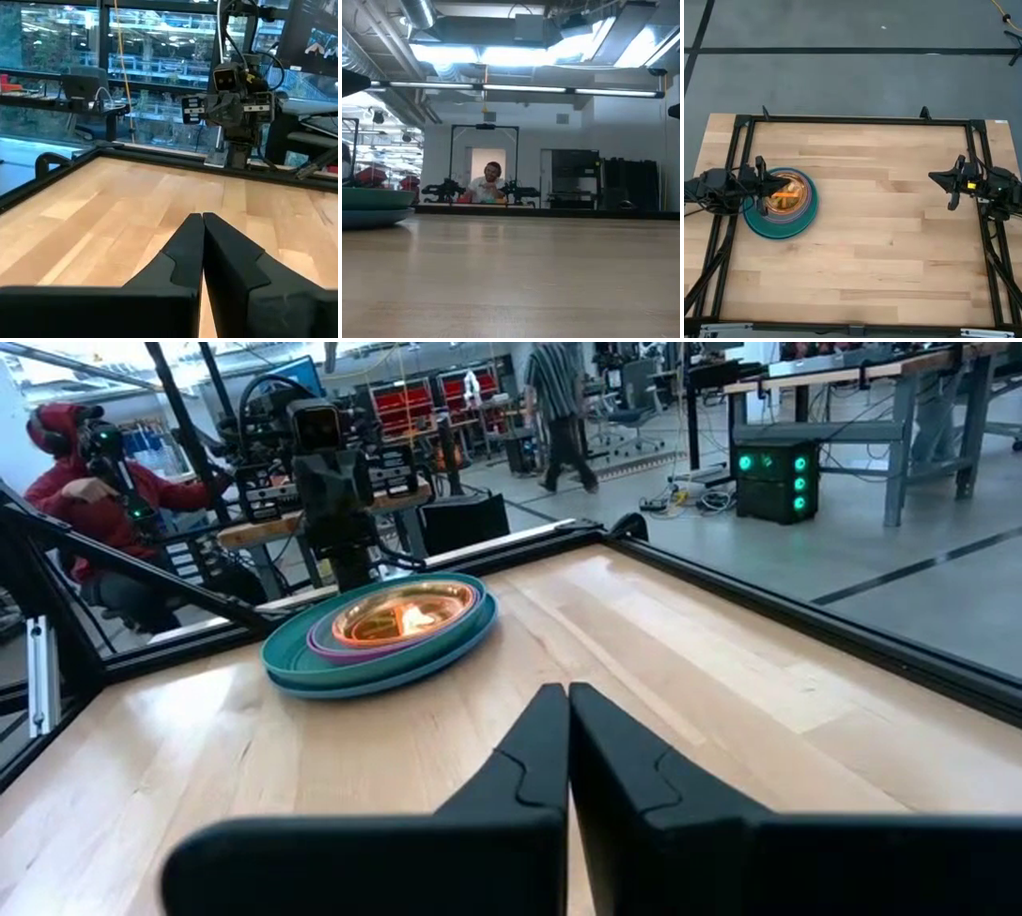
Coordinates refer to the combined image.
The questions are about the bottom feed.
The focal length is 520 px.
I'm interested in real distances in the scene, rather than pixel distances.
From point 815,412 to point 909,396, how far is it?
0.819m

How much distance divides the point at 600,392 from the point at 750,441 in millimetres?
2012

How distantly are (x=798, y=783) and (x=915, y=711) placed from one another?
0.108 meters

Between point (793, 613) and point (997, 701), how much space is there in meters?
0.157

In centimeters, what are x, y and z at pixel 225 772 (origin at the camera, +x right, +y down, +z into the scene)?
(-23.8, 11.8, 43.1)

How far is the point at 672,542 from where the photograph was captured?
3.257 meters

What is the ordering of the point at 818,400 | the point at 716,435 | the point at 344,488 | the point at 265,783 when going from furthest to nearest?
the point at 716,435 > the point at 818,400 > the point at 344,488 > the point at 265,783

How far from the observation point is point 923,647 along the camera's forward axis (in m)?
0.372

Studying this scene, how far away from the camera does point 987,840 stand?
0.036 metres

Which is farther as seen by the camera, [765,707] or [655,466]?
[655,466]

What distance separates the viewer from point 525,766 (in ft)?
0.231

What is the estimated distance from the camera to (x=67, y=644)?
2.076 feet

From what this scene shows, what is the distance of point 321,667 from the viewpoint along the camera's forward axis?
0.543m

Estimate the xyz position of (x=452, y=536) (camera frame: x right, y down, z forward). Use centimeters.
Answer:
(-29.4, -47.1, 257.4)

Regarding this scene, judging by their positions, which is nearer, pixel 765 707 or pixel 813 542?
pixel 765 707

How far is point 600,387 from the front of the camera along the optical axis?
476.7 cm

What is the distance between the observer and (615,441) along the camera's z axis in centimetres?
498.1
